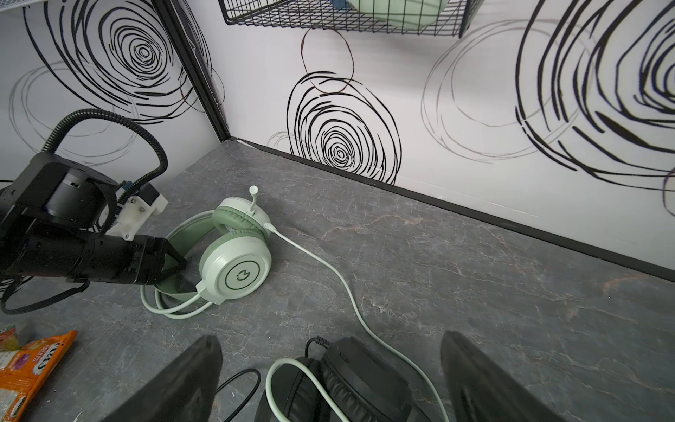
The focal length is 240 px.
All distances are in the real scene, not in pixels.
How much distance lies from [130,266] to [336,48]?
468 mm

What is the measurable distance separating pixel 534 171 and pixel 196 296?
0.545m

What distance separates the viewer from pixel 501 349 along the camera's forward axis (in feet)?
0.977

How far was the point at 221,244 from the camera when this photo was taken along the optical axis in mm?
335

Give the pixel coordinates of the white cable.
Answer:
[341,276]

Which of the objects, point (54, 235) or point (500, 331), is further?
point (500, 331)

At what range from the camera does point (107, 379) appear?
0.332 meters

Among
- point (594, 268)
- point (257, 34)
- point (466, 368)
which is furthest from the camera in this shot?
point (257, 34)

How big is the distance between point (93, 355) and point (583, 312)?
27.53 inches

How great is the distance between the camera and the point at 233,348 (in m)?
0.339

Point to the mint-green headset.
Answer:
[237, 270]

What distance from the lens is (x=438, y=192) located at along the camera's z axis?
0.492 metres

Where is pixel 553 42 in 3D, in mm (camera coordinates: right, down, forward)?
(268, -187, 282)

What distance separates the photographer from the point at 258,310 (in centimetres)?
37.0

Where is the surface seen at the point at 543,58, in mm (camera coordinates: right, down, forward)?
(268, -177, 295)

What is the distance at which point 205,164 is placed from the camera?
0.661 m

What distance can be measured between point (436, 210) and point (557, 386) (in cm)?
27.0

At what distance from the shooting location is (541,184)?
0.379 m

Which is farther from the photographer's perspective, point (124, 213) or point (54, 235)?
point (124, 213)
